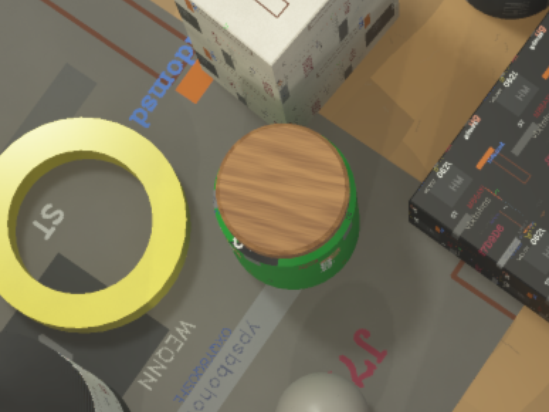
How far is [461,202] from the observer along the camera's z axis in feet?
3.44

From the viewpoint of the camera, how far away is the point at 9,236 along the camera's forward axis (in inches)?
43.56

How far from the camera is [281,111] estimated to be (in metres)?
1.05

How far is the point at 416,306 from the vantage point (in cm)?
110.8

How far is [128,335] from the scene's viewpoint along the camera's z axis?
3.656 ft

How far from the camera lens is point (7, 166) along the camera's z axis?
1109mm

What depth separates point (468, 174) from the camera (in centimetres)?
105.2
